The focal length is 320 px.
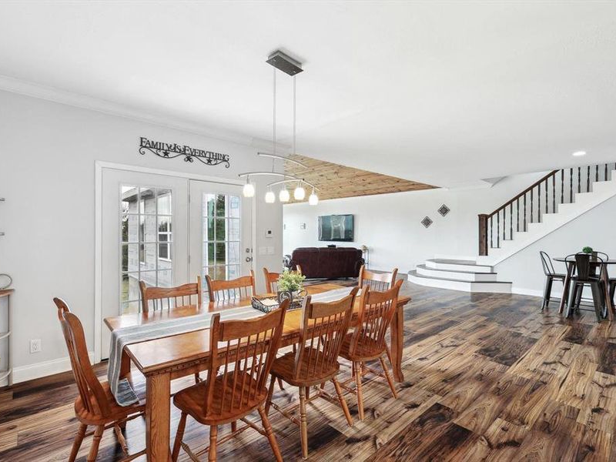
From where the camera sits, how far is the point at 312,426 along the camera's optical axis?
90.4 inches

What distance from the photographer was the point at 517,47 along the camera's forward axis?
2296 millimetres

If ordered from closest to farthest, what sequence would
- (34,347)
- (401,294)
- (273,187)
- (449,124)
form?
(34,347), (449,124), (273,187), (401,294)

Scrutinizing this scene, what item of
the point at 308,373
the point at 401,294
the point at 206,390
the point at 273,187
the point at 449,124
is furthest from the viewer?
the point at 401,294

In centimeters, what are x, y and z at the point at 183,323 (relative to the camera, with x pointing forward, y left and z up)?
(219, 86, -64)

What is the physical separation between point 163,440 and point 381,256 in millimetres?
9419

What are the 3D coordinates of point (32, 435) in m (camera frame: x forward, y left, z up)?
(2.12, 1.86, -1.38)

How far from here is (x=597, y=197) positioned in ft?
20.6

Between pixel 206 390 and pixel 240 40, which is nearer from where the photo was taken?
pixel 206 390

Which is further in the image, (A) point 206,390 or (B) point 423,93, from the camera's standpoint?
(B) point 423,93

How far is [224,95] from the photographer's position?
3.04m

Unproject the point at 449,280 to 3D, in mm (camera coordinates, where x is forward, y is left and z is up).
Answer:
(7633, -3287, -1158)

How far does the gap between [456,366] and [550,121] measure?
9.52 ft

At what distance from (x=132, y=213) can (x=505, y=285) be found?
24.6ft

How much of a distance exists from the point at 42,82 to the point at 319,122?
2.64 meters

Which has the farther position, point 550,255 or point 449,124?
point 550,255

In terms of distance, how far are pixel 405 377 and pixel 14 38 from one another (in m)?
4.09

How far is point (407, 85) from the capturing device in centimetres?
285

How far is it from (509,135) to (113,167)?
475 centimetres

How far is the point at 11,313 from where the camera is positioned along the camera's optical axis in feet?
9.04

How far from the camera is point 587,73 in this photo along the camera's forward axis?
8.73 ft

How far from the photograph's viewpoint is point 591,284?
522 centimetres

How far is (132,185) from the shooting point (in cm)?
347
